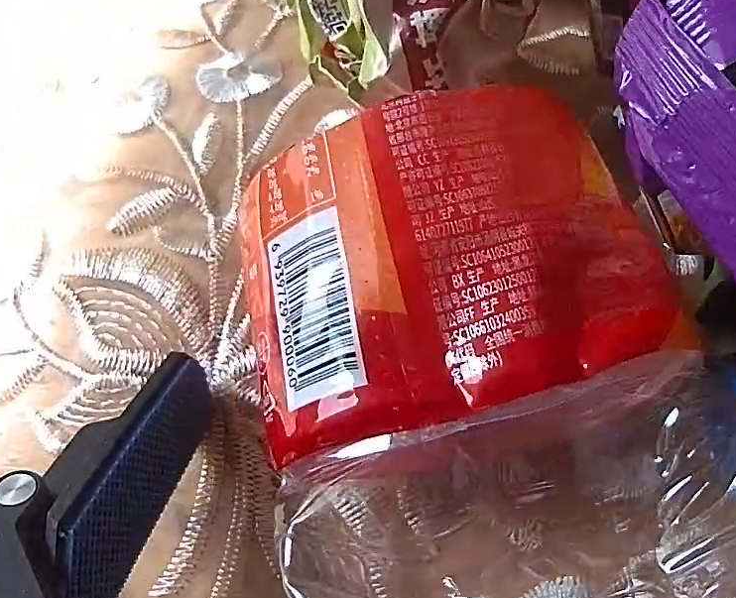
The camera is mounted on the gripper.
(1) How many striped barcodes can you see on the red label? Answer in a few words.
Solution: One barcode
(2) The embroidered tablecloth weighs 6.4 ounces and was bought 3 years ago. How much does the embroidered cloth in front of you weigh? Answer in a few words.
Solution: 6.4 ounces
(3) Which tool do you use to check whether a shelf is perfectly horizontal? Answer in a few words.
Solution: A spirit level
(4) What's the depth to the point at (685, 125), in m? Answer in a sentence.
Solution: Measured from the camera, the point at (685, 125) is 0.065 meters away.
(5) In this picture, how far from the camera is the red label at (469, 328), in m? Answer in a sentence.
Solution: From where the picture was taken, the red label at (469, 328) is about 0.085 meters away.
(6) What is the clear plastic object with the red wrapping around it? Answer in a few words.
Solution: A plastic bottle
(7) Along the viewing direction, how far away is the embroidered tablecloth at (53, 130), in m? Answer in a sentence.
Solution: The depth at the embroidered tablecloth at (53, 130) is 0.154 meters.
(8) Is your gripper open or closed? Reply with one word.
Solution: Open
